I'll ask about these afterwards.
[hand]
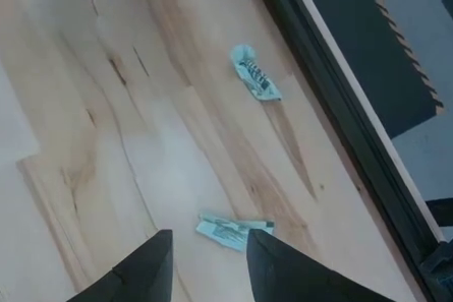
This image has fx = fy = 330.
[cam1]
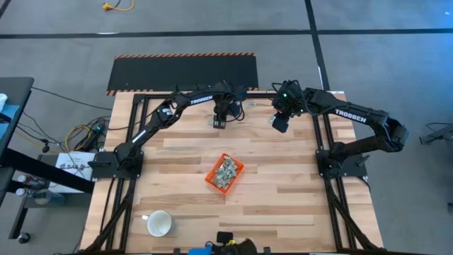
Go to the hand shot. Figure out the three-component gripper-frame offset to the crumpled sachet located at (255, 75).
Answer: right by 52 mm, up by 46 mm and forward by 189 mm
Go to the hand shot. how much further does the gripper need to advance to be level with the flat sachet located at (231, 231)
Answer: 125 mm
